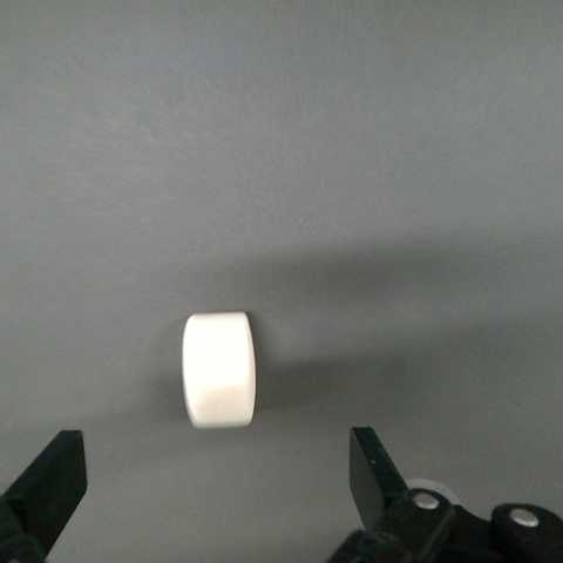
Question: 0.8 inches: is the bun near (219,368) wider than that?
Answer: yes

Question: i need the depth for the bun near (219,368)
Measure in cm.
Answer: 23.0 centimeters

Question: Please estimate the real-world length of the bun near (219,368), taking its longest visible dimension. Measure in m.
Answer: 0.061 meters

